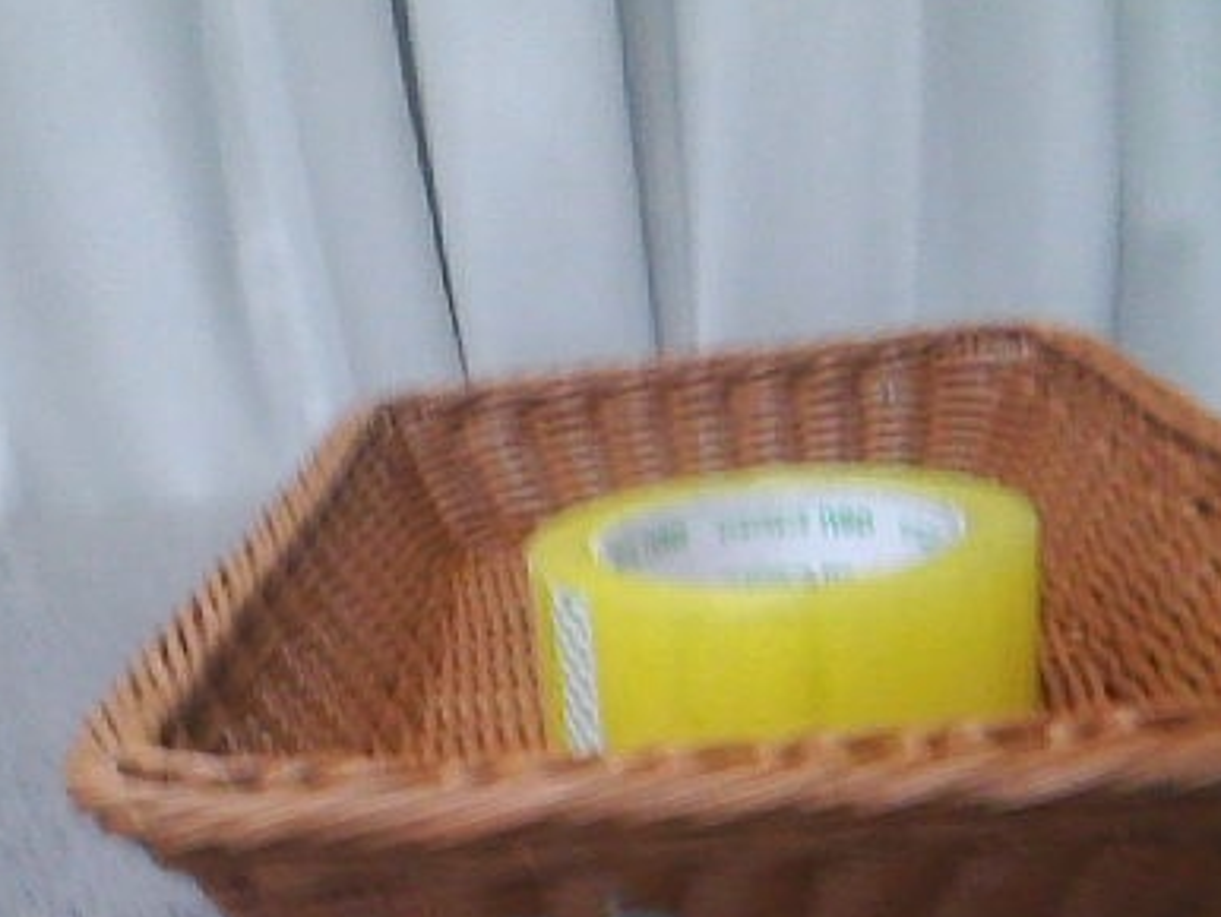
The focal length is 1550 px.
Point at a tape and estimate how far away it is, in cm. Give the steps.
Location: (795, 599)
Opposite edges: (535, 626), (1038, 577)
Apparent size = √((1038 − 535)² + (626 − 577)²) = 505 px
Physical size ≈ 10.3 cm
Depth = focal length × physical size / apparent size = 1550 × 10.3 / 505 = 31.6 cm
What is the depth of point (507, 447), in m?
0.528
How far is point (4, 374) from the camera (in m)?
0.673
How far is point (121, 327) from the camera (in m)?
0.661
